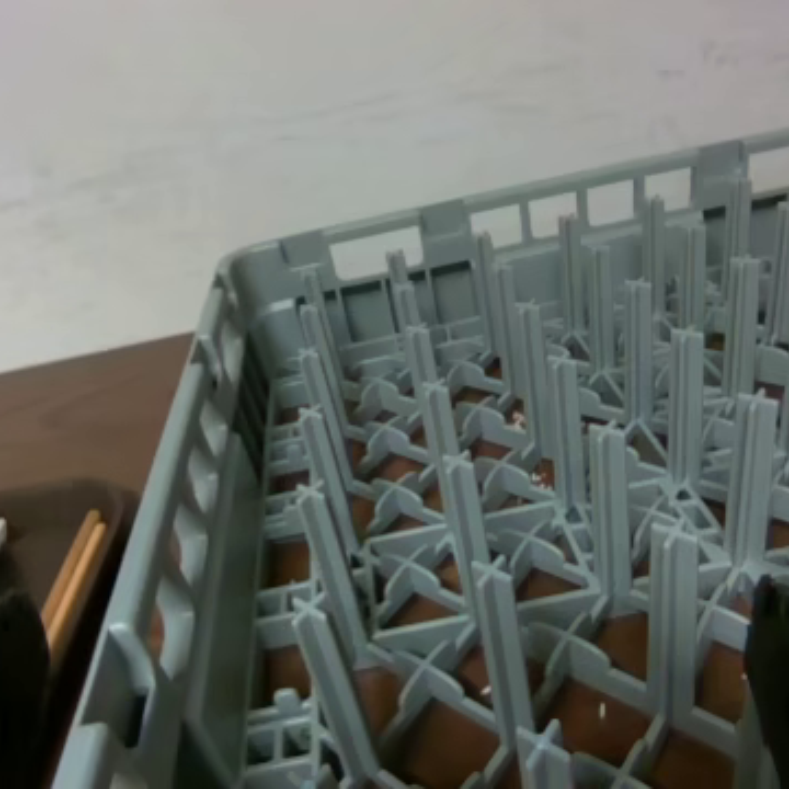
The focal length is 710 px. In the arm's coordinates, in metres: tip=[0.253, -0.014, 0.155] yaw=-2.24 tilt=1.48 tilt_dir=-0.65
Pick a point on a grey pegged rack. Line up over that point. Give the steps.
Grey pegged rack: at (566, 439)
Spot straight below the gripper: below the picture
Offset right in the picture ≈ 0.056 m
Offset up in the picture ≈ 0.189 m
Picture right, in the arm's axes = (cos(yaw), sin(yaw)) = (cos(-2.24), sin(-2.24)) = (-0.620, -0.784)
Picture up, in the arm's axes = (-sin(yaw), cos(yaw)) = (0.784, -0.620)
Move = offset right · picture right + offset up · picture up = 0.056 · (-0.620, -0.784) + 0.189 · (0.784, -0.620) = (0.113, -0.161) m
Goal = tip + move = (0.253, -0.014) + (0.113, -0.161) = (0.366, -0.175) m
Distance to move = √(0.113² + (-0.161)²) = 0.197 m
Lined up to begin with (within 0.02 m)? 0.197 ≥ 0.02, so no
